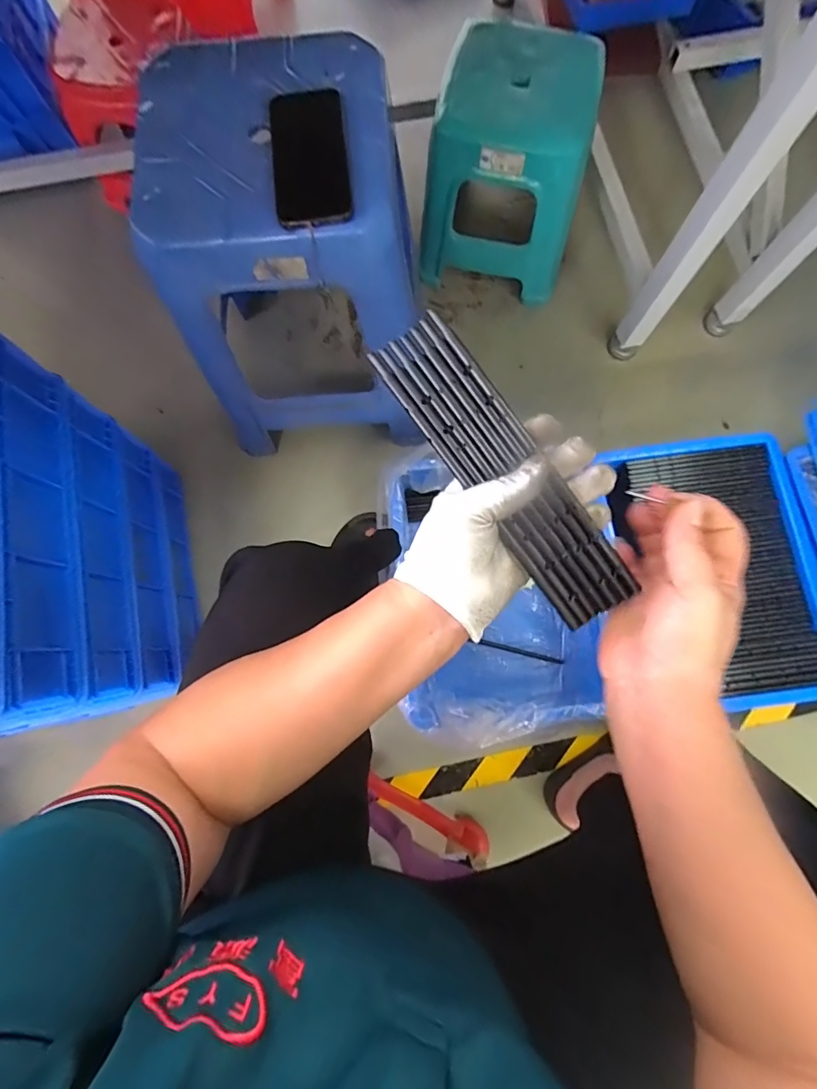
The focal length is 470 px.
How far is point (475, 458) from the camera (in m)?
0.304
